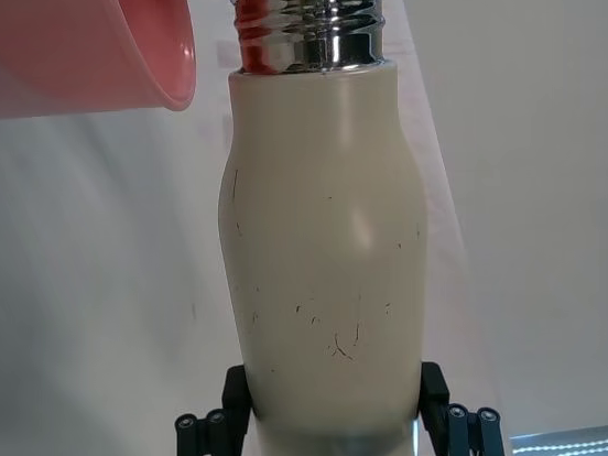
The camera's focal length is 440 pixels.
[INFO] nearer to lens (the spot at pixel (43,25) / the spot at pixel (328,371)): The spot at pixel (43,25)
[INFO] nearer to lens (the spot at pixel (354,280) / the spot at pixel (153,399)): The spot at pixel (354,280)
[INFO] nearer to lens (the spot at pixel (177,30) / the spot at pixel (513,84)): The spot at pixel (177,30)
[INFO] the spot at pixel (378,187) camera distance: 0.114 meters
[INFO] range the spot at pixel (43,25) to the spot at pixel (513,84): 0.761 meters
